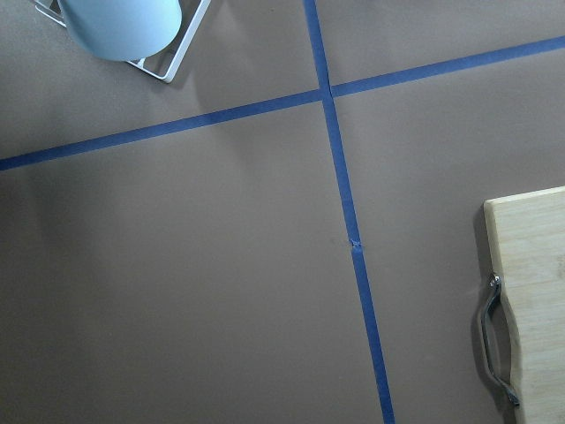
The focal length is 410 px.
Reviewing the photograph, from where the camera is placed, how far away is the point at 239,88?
35.1 cm

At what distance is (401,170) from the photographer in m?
0.35

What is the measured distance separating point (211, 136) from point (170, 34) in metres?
0.10

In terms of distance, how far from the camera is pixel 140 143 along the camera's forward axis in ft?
1.18

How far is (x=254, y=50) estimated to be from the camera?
348 mm

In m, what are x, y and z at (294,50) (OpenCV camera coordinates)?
(0.010, -0.138, 0.346)

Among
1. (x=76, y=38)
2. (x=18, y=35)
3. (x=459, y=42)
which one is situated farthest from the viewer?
(x=18, y=35)

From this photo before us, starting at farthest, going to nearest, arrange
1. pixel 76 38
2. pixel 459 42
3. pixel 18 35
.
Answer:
1. pixel 18 35
2. pixel 459 42
3. pixel 76 38

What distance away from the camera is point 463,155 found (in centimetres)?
34.2

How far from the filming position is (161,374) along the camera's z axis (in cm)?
37.2

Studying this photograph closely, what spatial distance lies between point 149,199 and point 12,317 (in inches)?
6.75

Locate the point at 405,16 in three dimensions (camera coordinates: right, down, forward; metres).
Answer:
(0.101, -0.163, 0.338)

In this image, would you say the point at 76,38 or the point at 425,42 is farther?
the point at 425,42

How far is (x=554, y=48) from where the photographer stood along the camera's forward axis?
33.2 centimetres

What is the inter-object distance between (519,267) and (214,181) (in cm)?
26.1

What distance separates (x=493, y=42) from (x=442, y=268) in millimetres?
190

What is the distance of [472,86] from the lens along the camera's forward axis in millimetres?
338

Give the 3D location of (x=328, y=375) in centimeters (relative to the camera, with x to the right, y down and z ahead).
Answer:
(4.1, 14.2, 36.2)

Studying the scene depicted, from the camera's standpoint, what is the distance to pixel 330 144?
13.77 inches

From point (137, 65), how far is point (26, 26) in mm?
111

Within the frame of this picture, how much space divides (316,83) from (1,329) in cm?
36.3

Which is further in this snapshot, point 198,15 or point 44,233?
point 44,233
